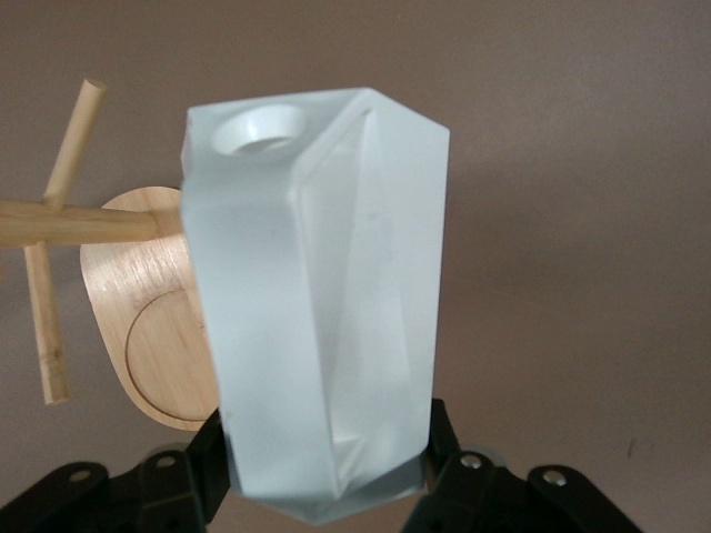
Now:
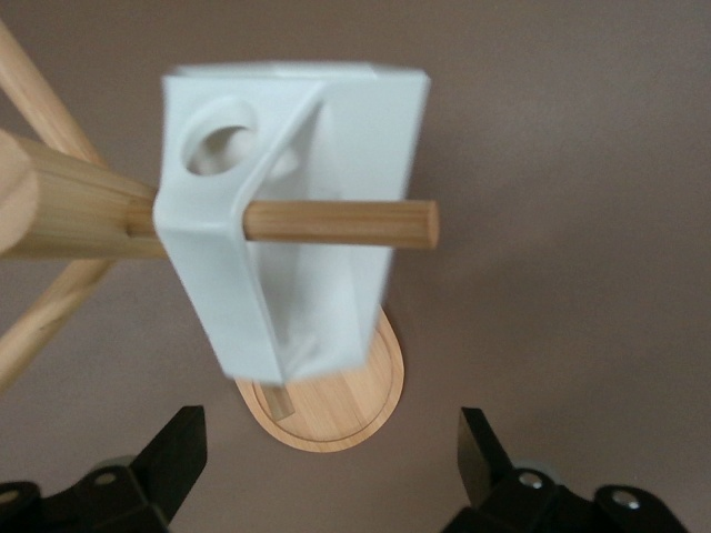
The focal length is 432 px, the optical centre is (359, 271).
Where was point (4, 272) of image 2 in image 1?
out of view
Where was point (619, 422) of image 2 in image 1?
[477, 429]
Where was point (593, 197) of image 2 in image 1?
[476, 213]
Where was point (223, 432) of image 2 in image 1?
[98, 402]
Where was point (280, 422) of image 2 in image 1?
[149, 397]
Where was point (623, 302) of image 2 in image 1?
[494, 317]
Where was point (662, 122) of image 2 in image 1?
[551, 147]
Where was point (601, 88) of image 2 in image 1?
[495, 106]
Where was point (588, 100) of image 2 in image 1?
[480, 117]
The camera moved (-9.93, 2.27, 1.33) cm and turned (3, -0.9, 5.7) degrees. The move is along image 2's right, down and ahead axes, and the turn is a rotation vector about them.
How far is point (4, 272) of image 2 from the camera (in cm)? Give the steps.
Same point in image 1: out of view, so can't triangulate
Depth ≈ 35.8 cm
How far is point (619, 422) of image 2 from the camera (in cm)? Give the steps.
Same point in image 1: (477, 429)
Lens distortion: small
With the camera's turn undone = (477, 429) rotated by (-3, 0.9, -5.7) degrees = (503, 443)
Parallax in x = 503 - 619 = -116 px
Pixels from centre = 503 - 359 = 144 px
Depth = (focal length * move right - pixels from centre * move ahead) / parallax = (432 * (-9.93) - 144 * 1.33) / (-116) = (-4289.76 - 191.52) / (-116) = -4481.28 / (-116) = 38.6 cm
